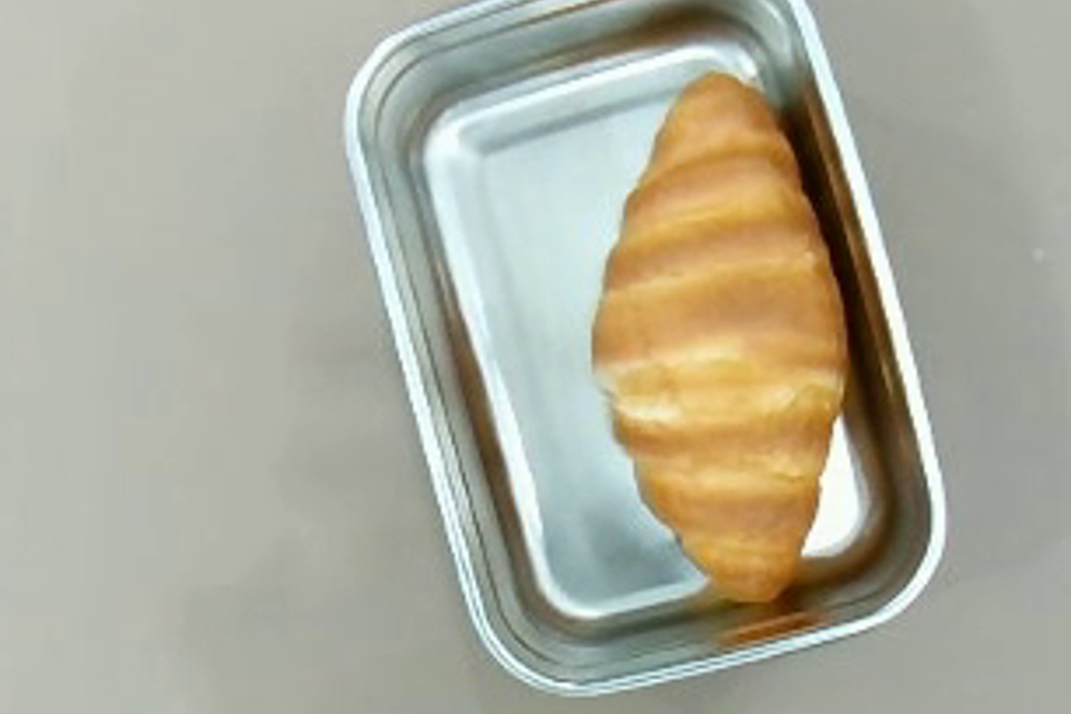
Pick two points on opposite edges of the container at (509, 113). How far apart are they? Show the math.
Physical size ≈ 12.8 cm
Opposite edges: (407, 384), (884, 258)
Size in the image = √((884 − 407)² + (384 − 258)²) = 493 px
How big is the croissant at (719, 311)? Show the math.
Physical size ≈ 14.7 cm
Opposite edges: (719, 75), (719, 593)
Size in the image = 593 − 75 = 518 px
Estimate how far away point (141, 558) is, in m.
0.416
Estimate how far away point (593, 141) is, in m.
0.369
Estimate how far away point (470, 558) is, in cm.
33.9
